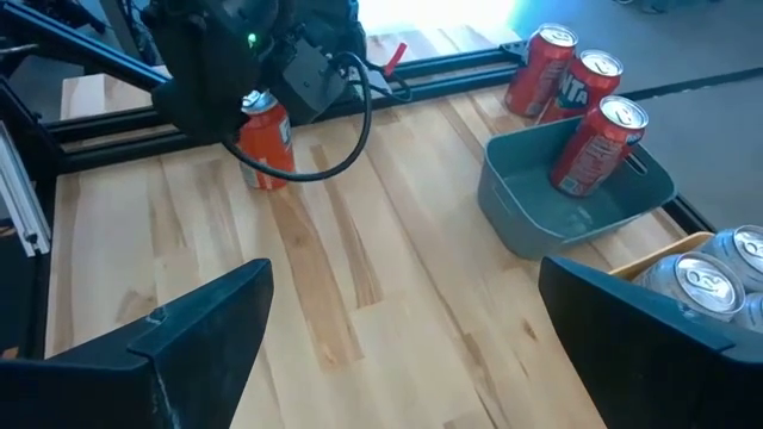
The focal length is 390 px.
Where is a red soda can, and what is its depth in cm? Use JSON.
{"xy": [605, 138], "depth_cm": 43.2}
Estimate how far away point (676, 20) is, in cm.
270.3
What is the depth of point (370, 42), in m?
0.674
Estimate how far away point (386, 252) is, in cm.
44.6
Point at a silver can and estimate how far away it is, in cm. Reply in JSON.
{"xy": [689, 275], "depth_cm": 31.8}
